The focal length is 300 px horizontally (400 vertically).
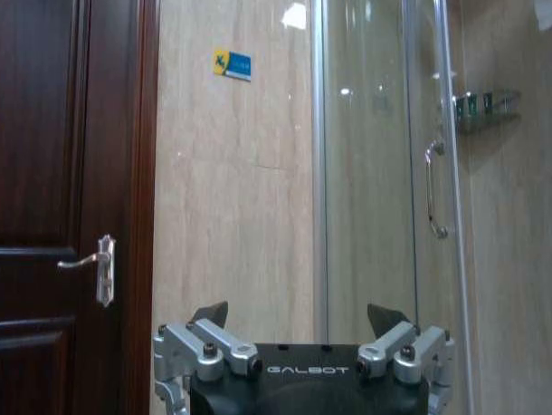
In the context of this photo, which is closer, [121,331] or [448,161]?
[448,161]

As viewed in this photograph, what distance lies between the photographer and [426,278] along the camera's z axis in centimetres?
64.0

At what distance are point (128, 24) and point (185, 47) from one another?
194 millimetres

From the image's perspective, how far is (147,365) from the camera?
2.518 feet

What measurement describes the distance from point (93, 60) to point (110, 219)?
353mm

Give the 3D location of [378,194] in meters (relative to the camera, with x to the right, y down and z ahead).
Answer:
(0.278, -0.027, 0.786)

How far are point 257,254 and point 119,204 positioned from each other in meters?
0.42

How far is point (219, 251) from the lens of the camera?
876 millimetres

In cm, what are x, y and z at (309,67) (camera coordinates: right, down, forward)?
(12.4, -37.7, 106.1)

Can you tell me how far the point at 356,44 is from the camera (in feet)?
3.07

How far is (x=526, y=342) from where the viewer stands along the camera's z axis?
113.9cm

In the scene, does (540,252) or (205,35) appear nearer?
(205,35)

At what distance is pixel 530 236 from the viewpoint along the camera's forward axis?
1155 millimetres

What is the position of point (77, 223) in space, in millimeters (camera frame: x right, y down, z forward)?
(-549, 33, 828)

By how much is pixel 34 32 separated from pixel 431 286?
1131 millimetres

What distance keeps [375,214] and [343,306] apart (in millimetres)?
241

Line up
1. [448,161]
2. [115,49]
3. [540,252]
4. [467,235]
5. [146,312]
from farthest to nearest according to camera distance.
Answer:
[467,235]
[540,252]
[115,49]
[146,312]
[448,161]

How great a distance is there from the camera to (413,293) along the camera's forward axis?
0.66 m

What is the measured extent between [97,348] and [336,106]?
2.992 feet

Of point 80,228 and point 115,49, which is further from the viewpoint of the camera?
point 115,49

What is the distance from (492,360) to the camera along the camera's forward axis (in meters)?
1.24

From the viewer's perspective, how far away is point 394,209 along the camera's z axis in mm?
727

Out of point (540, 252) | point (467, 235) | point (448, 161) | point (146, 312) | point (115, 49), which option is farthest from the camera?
point (467, 235)
